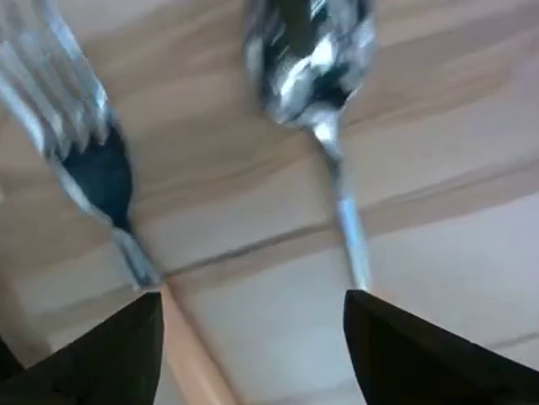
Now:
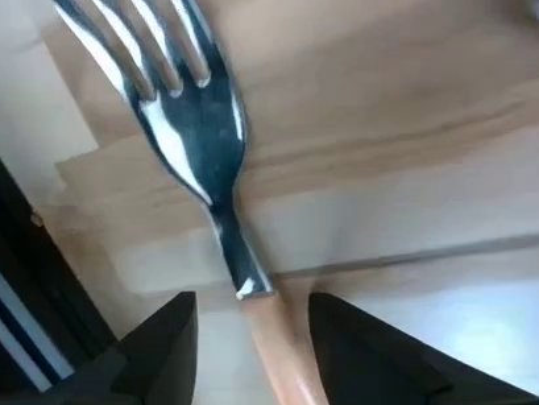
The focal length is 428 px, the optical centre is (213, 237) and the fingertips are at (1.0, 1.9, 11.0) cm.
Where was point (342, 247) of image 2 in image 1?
[207, 247]
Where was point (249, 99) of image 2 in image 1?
[132, 155]
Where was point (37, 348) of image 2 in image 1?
out of view
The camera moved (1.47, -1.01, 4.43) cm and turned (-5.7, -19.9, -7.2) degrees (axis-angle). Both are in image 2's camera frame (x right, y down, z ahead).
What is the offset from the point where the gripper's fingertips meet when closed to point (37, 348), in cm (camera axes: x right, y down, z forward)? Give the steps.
Match in image 1: out of view, so can't triangulate
Estimated depth ~ 13.3 cm
Right of the camera = (x - centre x) * depth / focal length = (37 - 213) * 13.3 / 428 = -5.5 cm
Down from the camera = (y - centre y) * depth / focal length = (348 - 237) * 13.3 / 428 = 3.4 cm
Offset = (right, down, depth) - fingertips = (-5.5, 3.4, 13.3) - (1.0, 1.9, 11.0) = (-6.5, 1.5, 2.3) cm
Between the fingers? no
